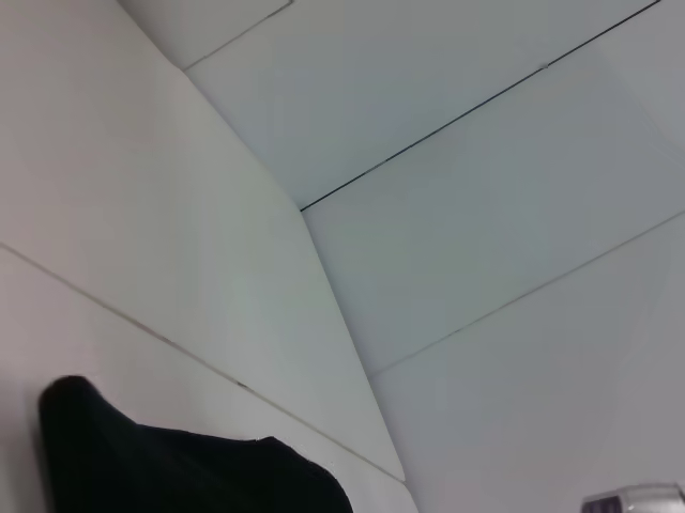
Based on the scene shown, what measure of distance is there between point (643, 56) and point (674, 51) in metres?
0.047

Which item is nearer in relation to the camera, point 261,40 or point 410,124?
point 261,40

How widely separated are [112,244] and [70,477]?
0.215 metres

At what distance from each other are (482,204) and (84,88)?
70.2 centimetres

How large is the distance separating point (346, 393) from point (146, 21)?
1.859 feet

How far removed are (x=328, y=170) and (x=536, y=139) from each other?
36.9 centimetres

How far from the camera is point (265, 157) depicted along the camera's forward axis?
3.726ft

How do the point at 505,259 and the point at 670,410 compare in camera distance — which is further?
the point at 505,259

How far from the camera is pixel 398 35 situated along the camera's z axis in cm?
103.4

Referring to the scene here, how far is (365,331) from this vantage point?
3.593 ft

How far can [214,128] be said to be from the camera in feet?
3.138

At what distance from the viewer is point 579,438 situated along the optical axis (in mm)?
878

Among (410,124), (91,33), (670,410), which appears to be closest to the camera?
(91,33)

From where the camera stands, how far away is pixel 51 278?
0.395 meters

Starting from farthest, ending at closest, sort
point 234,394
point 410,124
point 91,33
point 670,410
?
point 410,124 > point 670,410 > point 91,33 > point 234,394

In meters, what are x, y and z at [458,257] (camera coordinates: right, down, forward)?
(0.205, -0.006, 1.082)

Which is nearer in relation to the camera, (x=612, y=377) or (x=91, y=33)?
(x=91, y=33)

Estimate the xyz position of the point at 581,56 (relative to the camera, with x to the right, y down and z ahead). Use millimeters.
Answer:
(428, -357, 1145)

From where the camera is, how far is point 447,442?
0.952 meters

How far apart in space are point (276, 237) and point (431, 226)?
0.994 feet

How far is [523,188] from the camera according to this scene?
3.560 feet

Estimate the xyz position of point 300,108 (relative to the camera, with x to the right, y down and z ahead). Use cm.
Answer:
(-5.8, -25.3, 108.1)

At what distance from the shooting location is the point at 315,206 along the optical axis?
125.4 cm
